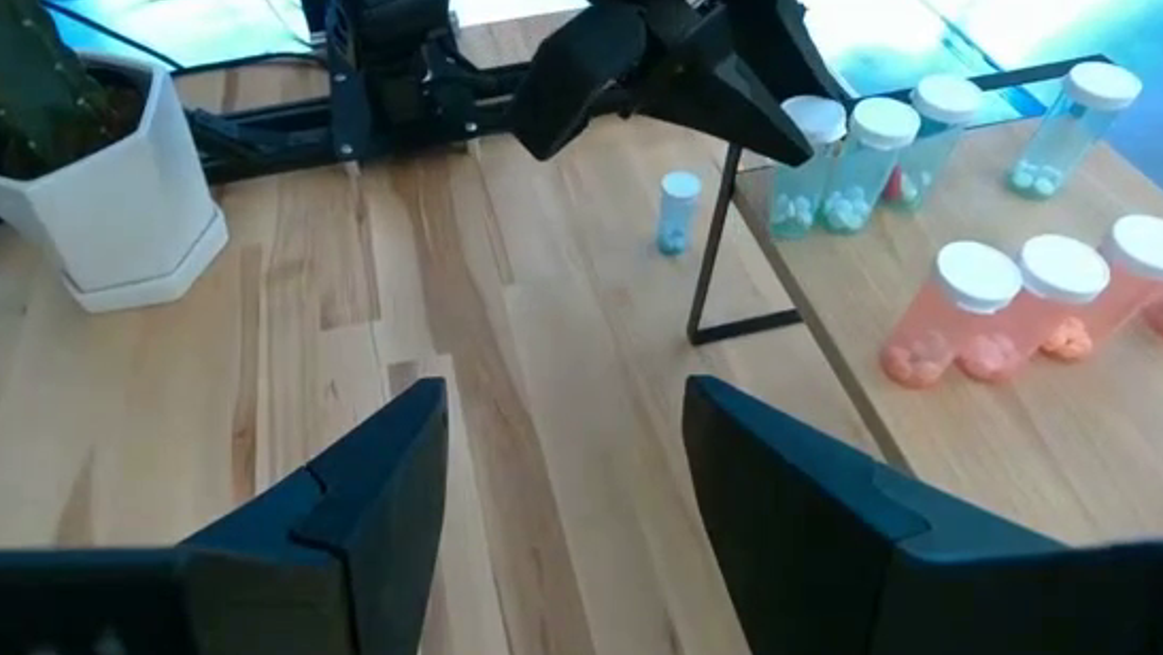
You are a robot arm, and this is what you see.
In the real world, how wide is the white-capped blue bottle at pixel (1104, 86), in cm? Number only.
=> 2.6
So how far is the cap at pixel (1066, 273) from the white-capped blue bottle at pixel (1104, 86), in cm? Number only.
=> 12.3
Can you tell me whether the cap at pixel (1066, 273) or the white-capped blue bottle at pixel (1104, 86) is closer to the camera?
=> cap
